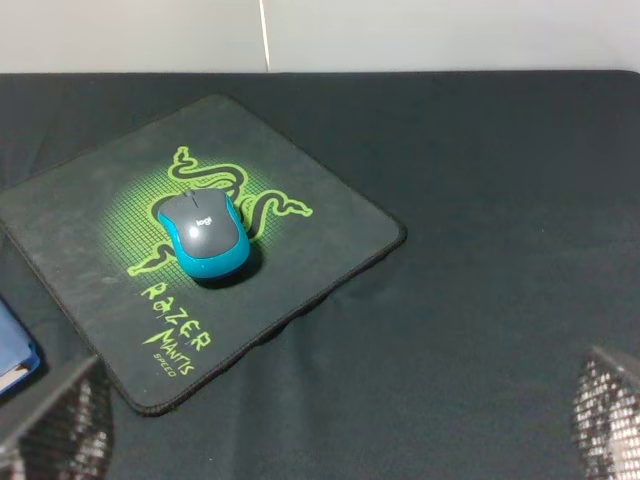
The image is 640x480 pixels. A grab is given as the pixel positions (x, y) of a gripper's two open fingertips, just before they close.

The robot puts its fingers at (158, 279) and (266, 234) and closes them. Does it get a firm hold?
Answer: Yes

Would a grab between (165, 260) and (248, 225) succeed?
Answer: Yes

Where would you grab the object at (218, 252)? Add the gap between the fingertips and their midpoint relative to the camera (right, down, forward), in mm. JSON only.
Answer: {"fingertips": [[159, 255], [252, 225]], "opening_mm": 76, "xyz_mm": [-90, -1, 479]}

